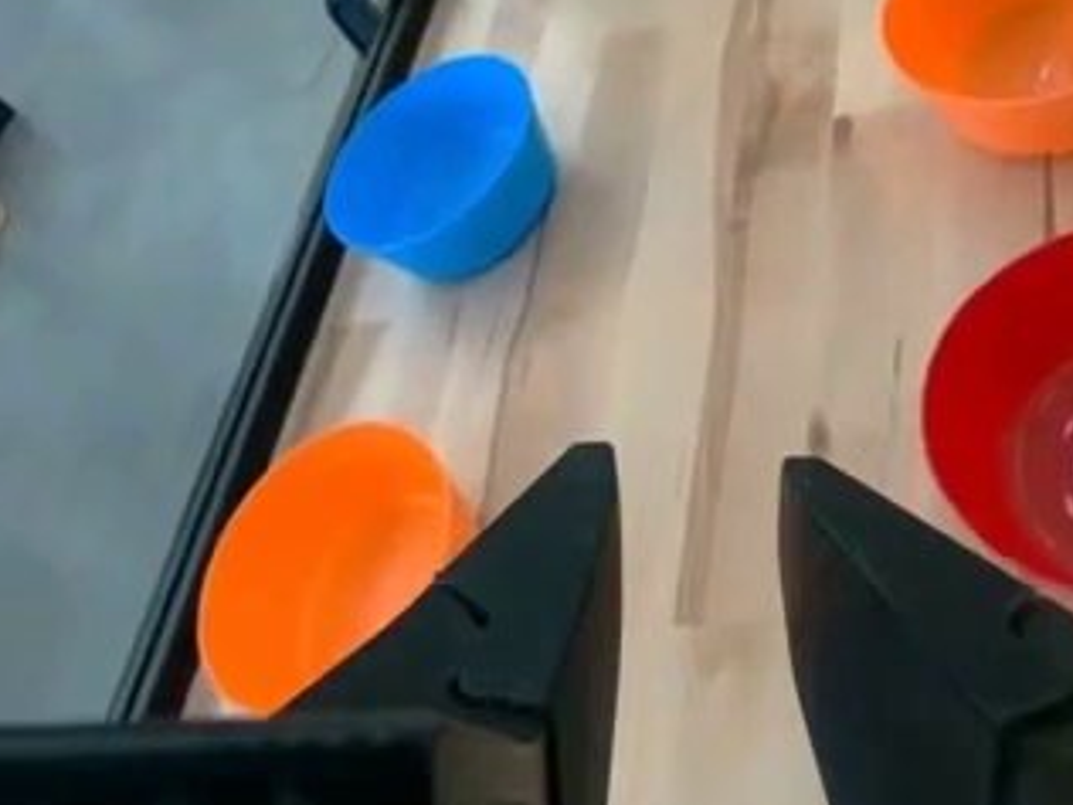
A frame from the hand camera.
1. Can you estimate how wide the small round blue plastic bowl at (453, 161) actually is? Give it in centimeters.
~11.1 centimeters
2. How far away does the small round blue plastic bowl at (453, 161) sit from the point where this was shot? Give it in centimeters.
~57.7 centimeters
